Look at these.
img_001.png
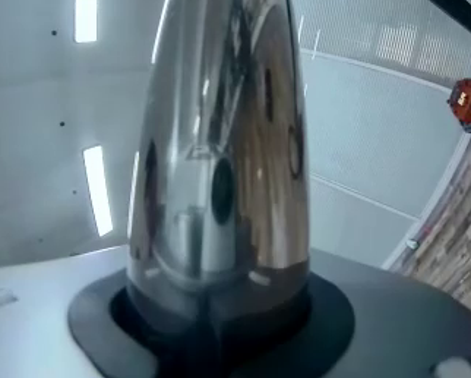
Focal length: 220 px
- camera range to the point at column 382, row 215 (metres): 1.9
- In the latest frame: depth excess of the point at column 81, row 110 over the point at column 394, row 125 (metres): 0.7
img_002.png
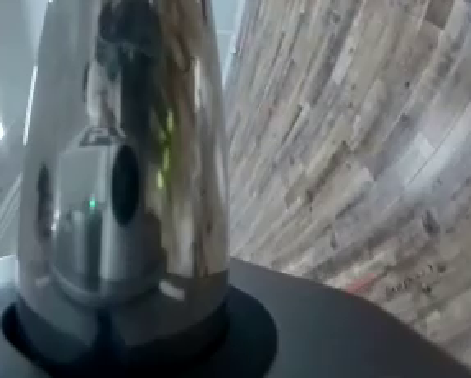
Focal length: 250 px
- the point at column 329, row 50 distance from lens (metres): 1.3
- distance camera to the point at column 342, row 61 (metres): 1.2
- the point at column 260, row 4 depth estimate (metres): 2.1
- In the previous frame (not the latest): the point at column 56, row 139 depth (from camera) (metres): 2.2
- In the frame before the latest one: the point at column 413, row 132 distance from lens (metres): 1.5
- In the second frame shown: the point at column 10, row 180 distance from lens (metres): 2.8
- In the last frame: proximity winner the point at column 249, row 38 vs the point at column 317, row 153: point at column 317, row 153
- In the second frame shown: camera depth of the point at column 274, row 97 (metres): 1.9
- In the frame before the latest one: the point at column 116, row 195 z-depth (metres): 3.4
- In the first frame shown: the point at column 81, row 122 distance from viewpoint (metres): 2.3
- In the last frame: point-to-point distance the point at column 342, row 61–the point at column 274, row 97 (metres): 0.8
